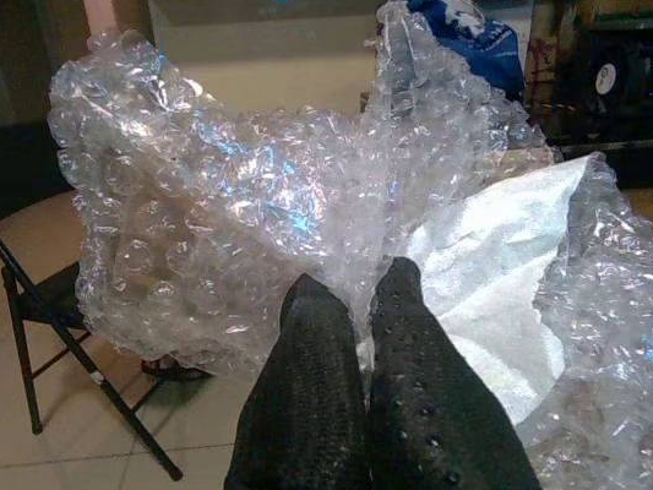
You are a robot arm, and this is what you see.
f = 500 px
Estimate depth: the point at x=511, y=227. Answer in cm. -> 12.2
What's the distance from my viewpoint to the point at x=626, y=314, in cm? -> 12.1
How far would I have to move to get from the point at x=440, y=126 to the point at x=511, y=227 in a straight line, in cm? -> 3.0
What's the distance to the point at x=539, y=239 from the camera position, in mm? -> 123
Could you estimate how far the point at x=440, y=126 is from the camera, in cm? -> 12.3
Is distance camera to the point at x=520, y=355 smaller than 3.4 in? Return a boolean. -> false
